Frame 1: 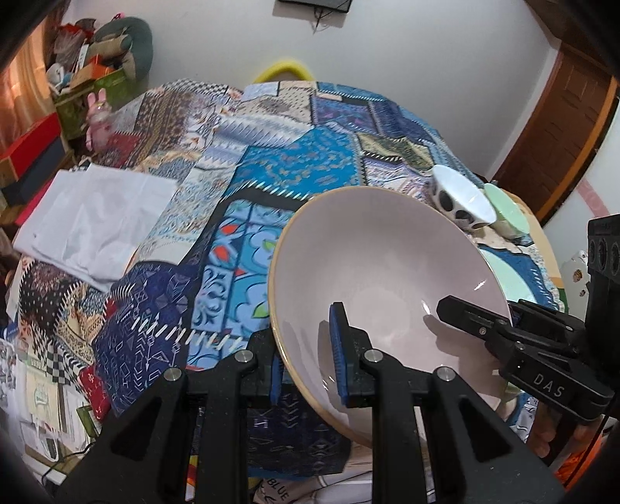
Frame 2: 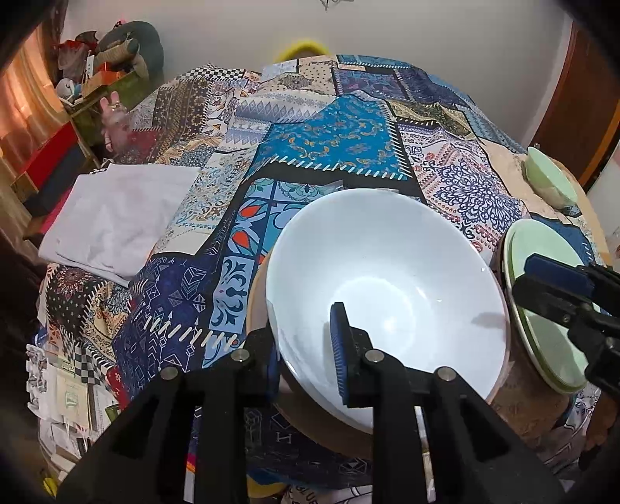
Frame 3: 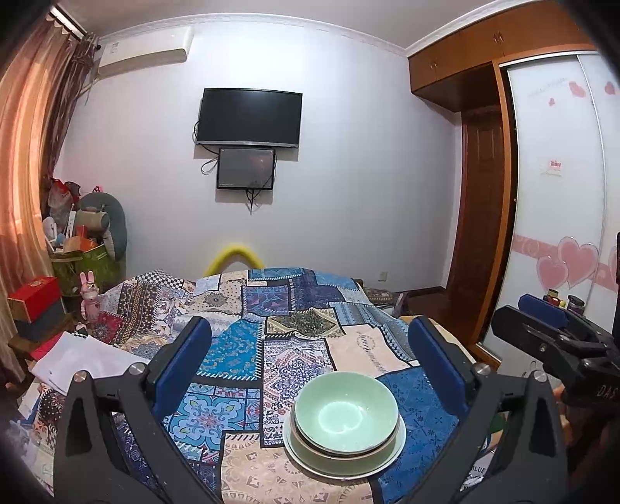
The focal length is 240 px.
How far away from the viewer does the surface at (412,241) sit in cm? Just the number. 207.2
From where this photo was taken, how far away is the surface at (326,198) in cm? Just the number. 174.4
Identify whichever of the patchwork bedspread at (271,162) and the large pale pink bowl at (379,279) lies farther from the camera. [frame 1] patchwork bedspread
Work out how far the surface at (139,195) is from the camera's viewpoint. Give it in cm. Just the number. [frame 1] 37.7
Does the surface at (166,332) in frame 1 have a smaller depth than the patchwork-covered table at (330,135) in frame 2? yes
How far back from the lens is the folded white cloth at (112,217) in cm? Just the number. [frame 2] 36.0
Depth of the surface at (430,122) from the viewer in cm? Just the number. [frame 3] 184.5
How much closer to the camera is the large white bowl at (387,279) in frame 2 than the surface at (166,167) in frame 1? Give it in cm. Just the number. 32.8
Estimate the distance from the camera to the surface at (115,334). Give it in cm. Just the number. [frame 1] 15.4
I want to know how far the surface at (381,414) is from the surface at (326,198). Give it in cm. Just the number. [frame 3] 160.4
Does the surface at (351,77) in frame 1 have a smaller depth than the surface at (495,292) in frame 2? no
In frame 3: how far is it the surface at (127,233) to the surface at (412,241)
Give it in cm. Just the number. 239.5
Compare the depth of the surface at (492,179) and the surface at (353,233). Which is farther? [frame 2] surface at (492,179)
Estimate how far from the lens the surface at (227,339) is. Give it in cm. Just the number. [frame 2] 14.1
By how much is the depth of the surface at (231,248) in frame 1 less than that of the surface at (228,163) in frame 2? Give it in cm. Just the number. 12.9
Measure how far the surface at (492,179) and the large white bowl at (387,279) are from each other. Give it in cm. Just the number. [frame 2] 26.6
